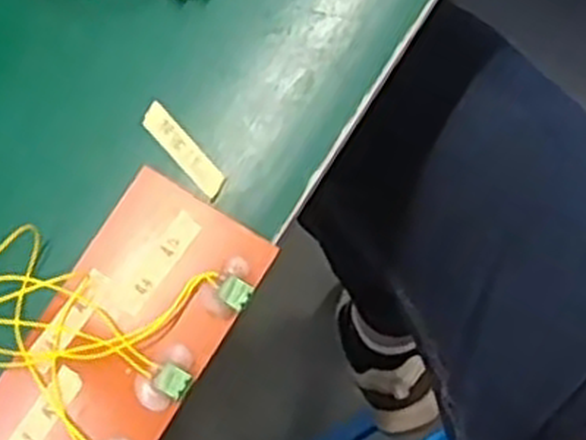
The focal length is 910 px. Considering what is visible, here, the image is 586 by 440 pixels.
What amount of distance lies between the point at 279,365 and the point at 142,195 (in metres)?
0.740

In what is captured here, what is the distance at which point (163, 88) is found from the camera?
0.433 metres

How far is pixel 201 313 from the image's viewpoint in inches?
15.54

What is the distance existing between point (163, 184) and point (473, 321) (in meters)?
0.249

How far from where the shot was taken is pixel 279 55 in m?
0.436

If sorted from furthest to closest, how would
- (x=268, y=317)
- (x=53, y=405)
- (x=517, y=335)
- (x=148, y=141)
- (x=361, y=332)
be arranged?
(x=268, y=317)
(x=361, y=332)
(x=517, y=335)
(x=148, y=141)
(x=53, y=405)

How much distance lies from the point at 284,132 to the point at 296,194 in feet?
0.100

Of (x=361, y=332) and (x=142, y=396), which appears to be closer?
(x=142, y=396)

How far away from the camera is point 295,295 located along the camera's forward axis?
1.135 metres

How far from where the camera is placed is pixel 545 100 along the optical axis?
595 millimetres

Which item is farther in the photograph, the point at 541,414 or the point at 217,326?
the point at 541,414

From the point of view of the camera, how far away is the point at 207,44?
1.436 feet

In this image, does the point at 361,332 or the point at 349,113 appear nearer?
the point at 349,113

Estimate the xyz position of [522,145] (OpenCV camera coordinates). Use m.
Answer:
(0.141, -0.045, 0.575)

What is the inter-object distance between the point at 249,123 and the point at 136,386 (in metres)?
0.132

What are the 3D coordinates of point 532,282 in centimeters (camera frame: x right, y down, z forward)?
(14.3, 3.8, 55.8)

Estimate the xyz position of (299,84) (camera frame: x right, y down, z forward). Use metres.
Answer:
(0.003, -0.064, 0.433)

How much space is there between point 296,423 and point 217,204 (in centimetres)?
74.5

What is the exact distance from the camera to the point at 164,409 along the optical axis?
1.265 ft

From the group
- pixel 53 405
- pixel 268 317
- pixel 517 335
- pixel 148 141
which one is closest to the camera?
pixel 53 405

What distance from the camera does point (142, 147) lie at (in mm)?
425

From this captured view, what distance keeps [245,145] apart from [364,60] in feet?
0.229

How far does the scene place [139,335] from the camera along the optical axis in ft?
1.286
